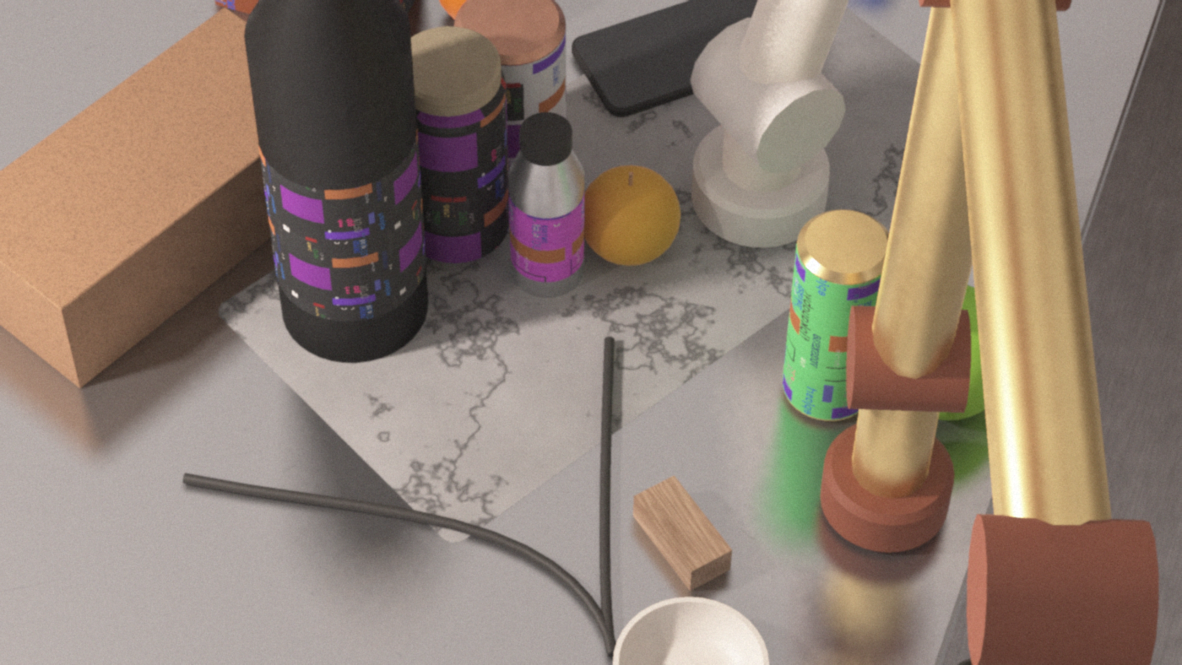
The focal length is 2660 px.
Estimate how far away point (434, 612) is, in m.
1.462
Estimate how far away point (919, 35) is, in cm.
173.6
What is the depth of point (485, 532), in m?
1.487
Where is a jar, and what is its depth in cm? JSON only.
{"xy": [461, 143], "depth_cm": 152.3}
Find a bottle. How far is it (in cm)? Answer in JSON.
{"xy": [546, 208], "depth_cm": 153.4}
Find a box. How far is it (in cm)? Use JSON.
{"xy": [133, 204], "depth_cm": 154.4}
